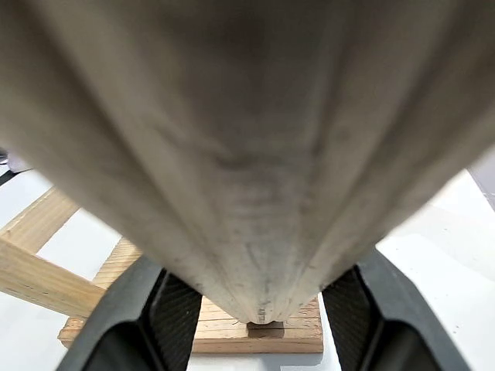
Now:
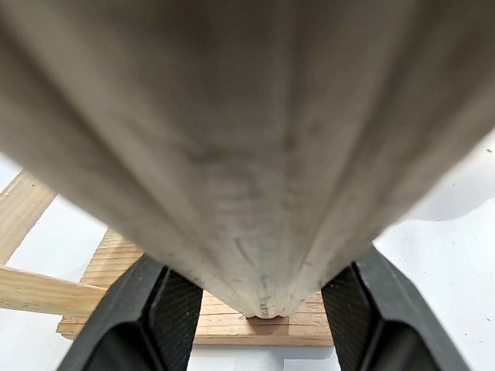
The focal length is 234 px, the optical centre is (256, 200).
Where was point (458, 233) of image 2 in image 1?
[411, 262]
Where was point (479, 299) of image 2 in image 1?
hidden
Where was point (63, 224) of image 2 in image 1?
hidden
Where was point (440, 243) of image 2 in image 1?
hidden
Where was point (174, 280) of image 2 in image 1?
on the gripper
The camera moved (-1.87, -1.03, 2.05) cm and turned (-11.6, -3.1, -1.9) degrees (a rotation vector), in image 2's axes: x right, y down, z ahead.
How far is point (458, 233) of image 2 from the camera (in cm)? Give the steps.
Same point in image 1: (411, 262)
Lens distortion: small
Without the rotation = (411, 262) rotated by (11.6, 3.1, 1.9) degrees = (423, 220)
Parallax in x = 423 − 458 = -35 px
Pixels from centre = 423 − 256 = 167 px
Depth = (focal length × move right − pixels from centre × move ahead) / parallax = (234 × (-1.87) − 167 × 2.05) / (-35) = (-437.58 − 342.35) / (-35) = -779.93 / (-35) = 22.3 cm
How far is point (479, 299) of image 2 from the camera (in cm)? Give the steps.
Same point in image 1: hidden, so can't triangulate
Depth ≈ 18.0 cm
